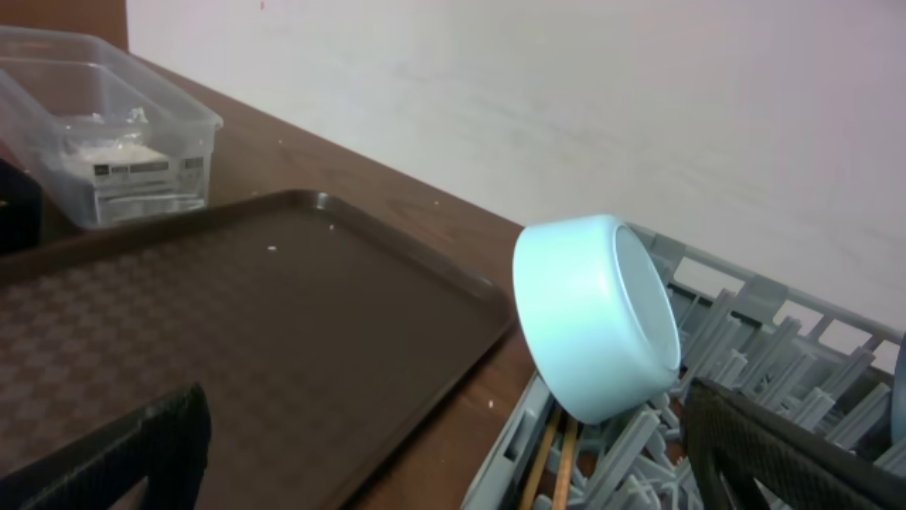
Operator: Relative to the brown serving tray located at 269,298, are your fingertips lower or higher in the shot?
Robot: In the shot, the fingertips appear lower than the brown serving tray located at 269,298.
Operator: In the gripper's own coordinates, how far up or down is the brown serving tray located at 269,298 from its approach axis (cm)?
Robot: In gripper coordinates, the vertical correction needed to align with the brown serving tray located at 269,298 is 12.1 cm down.
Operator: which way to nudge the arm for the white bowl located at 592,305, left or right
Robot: Going by the photo, right.
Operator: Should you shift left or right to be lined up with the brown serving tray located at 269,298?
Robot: Left, that's it.
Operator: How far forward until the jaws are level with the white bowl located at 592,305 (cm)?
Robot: Around 11.2 cm to go.
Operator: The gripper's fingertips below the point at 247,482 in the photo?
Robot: No.
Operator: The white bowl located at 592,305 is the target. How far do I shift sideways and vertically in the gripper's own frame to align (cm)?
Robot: In the gripper's frame, pointing the fingers straight at the white bowl located at 592,305 calls for a shift of 6.6 cm right and 3.9 cm down.
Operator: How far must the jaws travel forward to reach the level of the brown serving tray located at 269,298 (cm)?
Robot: The brown serving tray located at 269,298 is 25.7 cm ahead.
